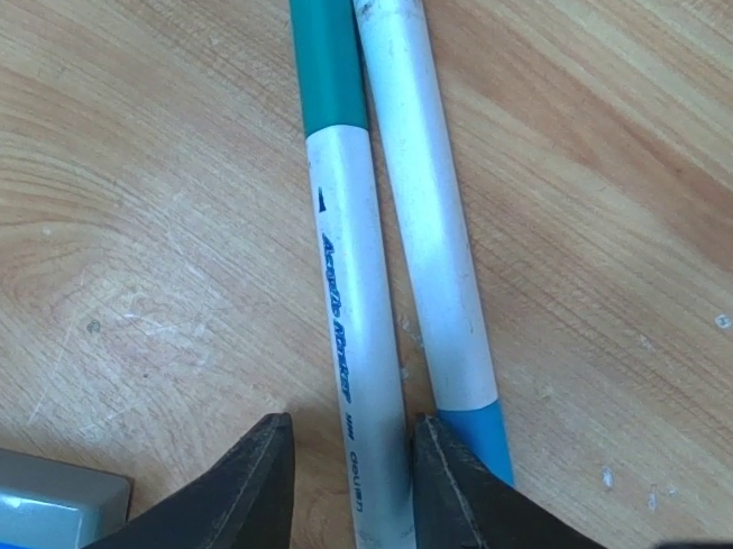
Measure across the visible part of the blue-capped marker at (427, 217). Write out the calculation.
Physical size ≈ 1.3 cm
Edges: (398, 223), (462, 211)
Size in the image = √((462 - 398)² + (223 - 211)²) = 65 px
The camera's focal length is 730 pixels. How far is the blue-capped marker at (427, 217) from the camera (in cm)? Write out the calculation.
Depth = focal length · physical size / size in the image = 730 · 1.3 / 65 = 14.6 cm
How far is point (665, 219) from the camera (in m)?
0.15
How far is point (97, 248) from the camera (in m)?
0.15
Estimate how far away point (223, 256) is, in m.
0.15
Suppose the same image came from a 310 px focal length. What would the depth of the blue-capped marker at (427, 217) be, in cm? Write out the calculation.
Depth = focal length · physical size / size in the image = 310 · 1.3 / 65 = 6.2 cm
